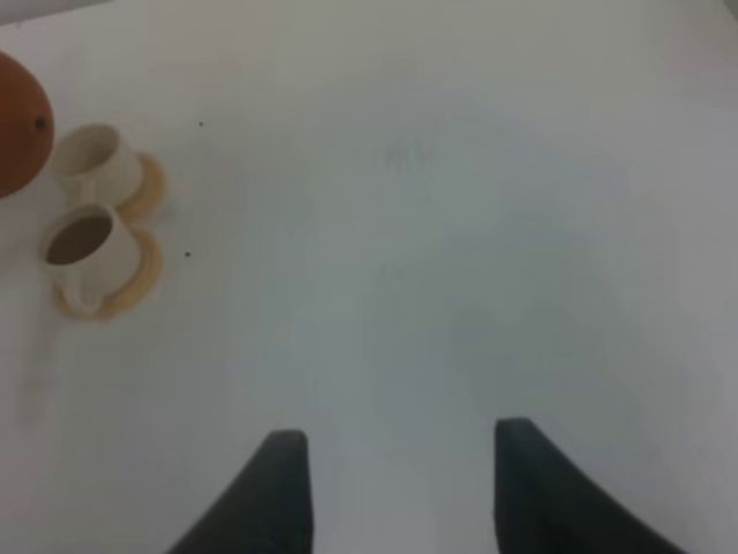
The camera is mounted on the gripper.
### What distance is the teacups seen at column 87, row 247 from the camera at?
476 mm

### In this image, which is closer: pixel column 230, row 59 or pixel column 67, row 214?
pixel column 67, row 214

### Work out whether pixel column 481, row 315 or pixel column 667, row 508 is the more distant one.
pixel column 481, row 315

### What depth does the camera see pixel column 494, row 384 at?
403 mm

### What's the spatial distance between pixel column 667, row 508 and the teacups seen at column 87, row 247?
387 mm

